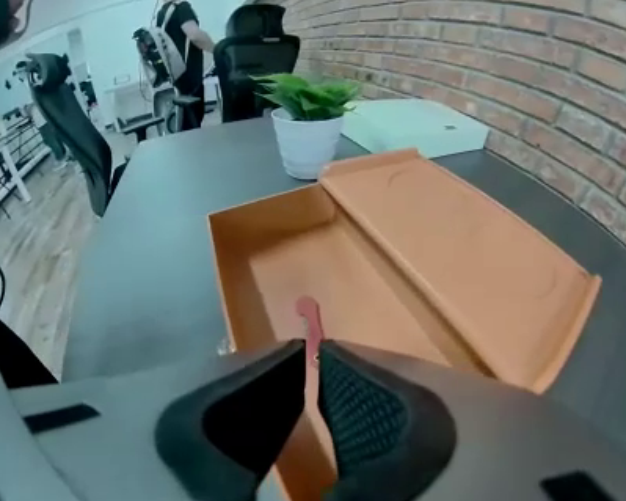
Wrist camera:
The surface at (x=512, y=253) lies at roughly 16.2 cm from the camera.
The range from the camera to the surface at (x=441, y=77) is 52.1 cm.
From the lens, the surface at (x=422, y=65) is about 55.6 cm away.
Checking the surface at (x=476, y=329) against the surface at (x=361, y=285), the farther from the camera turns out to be the surface at (x=361, y=285).
